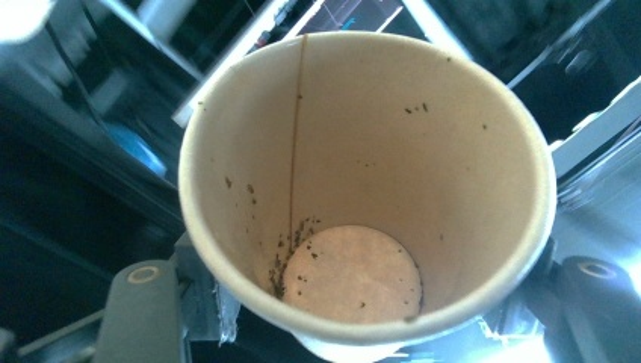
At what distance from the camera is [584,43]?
79.87 inches

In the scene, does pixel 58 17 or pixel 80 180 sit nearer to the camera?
pixel 80 180

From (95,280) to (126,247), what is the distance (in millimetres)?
158

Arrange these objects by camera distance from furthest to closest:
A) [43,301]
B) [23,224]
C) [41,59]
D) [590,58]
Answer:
[590,58] > [41,59] > [23,224] > [43,301]

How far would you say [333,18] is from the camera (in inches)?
68.23

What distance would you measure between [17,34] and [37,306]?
0.84m

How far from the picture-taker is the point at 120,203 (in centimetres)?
122.8

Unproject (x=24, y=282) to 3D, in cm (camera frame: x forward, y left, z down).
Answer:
(86.7, 78.3, 26.8)

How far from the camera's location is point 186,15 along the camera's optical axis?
1731 mm

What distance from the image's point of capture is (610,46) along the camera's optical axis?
2049 millimetres

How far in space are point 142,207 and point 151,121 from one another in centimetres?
92.3

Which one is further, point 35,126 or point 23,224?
point 35,126

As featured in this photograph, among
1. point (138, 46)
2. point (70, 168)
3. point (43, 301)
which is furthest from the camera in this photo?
point (138, 46)

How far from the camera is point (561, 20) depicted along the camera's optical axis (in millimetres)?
1954

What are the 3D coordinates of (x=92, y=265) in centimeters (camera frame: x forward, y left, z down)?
(102.6, 71.4, 26.5)

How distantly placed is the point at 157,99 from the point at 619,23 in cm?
280.1

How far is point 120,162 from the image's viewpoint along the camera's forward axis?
121.6cm

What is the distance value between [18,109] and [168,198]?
53.3 cm

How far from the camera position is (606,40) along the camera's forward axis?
2.03 meters

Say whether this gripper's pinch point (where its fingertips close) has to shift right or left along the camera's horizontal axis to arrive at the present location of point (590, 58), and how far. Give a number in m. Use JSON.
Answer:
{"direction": "right", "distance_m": 1.719}

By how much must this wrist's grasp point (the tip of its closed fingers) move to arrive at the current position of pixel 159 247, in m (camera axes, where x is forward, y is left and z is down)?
(1.118, 0.612, 0.242)

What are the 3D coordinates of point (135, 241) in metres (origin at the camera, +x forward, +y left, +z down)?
(1.177, 0.665, 0.216)

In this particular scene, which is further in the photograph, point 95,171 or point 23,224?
point 95,171

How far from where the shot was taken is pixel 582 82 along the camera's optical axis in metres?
2.17

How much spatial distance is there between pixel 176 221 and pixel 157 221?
74mm

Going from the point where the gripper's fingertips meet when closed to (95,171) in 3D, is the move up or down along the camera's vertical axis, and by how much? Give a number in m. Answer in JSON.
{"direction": "up", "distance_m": 0.041}

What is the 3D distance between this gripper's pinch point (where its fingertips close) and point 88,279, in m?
1.17
